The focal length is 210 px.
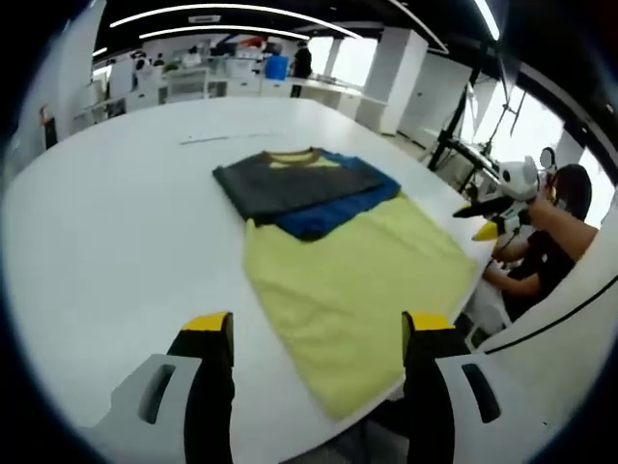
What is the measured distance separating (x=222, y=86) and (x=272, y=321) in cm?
249.8

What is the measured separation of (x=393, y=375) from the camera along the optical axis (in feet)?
0.506

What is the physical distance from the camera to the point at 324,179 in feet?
1.215

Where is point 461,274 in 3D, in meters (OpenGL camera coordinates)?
(0.246, -0.077, -0.281)

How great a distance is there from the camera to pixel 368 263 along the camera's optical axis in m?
0.256

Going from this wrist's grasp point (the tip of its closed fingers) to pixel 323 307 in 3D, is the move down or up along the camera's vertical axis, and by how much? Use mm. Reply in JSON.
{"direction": "down", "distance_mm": 30}

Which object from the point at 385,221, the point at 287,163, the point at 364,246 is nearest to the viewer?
the point at 364,246

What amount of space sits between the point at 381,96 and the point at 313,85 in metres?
1.790

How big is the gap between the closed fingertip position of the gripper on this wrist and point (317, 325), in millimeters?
73

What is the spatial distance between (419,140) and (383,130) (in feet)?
3.251

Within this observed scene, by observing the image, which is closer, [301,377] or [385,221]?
[301,377]

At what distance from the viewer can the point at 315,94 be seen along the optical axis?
112.50 inches

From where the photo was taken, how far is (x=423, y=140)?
3.896 m

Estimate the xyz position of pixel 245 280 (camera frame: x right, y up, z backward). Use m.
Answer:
(-0.074, -0.054, -0.199)

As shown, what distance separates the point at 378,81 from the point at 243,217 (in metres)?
4.380

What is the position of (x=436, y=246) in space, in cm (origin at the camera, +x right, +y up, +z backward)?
(21.2, -3.0, -31.8)

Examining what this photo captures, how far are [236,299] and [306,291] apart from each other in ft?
0.240

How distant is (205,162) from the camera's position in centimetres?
33.7

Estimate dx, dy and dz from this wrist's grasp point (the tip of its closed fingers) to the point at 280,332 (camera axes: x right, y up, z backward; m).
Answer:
(-0.031, -0.045, -0.046)

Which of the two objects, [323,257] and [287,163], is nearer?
[323,257]

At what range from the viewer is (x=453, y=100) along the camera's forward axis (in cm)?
293.7

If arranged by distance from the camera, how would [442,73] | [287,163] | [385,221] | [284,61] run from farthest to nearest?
1. [442,73]
2. [284,61]
3. [287,163]
4. [385,221]

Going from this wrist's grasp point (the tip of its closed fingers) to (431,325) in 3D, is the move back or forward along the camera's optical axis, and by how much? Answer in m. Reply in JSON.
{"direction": "back", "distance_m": 0.040}

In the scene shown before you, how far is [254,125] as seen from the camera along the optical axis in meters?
0.536

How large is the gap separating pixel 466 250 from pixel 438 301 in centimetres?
18.0

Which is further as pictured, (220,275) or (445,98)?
(445,98)

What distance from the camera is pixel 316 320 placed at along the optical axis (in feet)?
0.612
